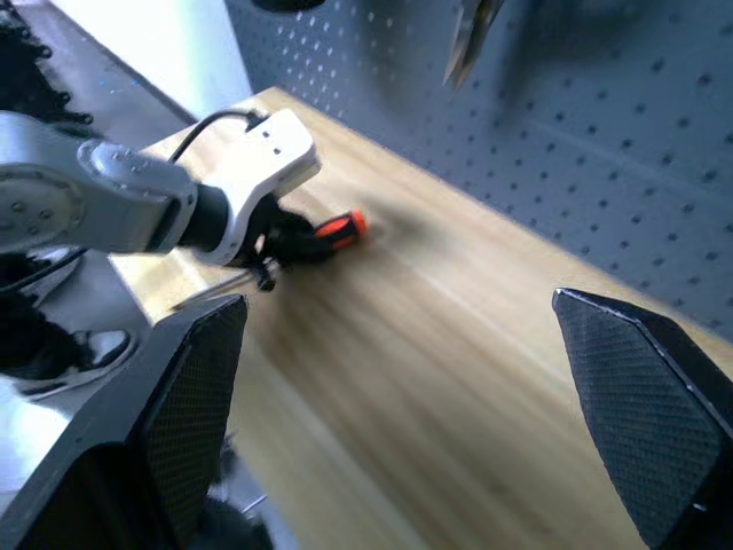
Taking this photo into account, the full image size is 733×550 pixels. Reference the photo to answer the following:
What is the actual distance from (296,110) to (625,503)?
594 mm

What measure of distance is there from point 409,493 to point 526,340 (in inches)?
5.50

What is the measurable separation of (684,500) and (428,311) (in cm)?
30.4

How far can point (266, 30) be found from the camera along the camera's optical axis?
582 mm

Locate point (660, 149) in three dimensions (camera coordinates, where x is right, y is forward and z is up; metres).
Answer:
(0.190, 0.283, 0.078)

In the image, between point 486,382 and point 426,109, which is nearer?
point 486,382

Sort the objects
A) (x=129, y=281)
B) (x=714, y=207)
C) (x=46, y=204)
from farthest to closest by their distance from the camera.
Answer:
(x=129, y=281), (x=714, y=207), (x=46, y=204)

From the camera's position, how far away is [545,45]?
30.0cm

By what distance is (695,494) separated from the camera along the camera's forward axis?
0.06 m

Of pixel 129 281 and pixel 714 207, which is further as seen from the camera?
pixel 129 281

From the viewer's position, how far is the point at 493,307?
361 millimetres

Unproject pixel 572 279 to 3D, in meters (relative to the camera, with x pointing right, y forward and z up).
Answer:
(0.174, 0.369, -0.005)

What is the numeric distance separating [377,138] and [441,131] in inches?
4.17

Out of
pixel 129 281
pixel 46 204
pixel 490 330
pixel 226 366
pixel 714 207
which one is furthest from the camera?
pixel 129 281

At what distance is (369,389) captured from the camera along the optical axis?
33.1 cm

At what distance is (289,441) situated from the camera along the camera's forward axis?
1.028ft

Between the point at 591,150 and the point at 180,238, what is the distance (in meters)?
0.30

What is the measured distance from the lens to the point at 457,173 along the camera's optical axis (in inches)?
17.88

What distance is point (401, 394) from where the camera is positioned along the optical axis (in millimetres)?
324

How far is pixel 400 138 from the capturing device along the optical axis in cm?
49.0

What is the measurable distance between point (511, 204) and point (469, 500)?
261 millimetres

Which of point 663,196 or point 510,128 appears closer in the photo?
point 663,196

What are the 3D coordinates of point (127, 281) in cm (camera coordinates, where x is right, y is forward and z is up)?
(-22.0, 42.7, -0.8)
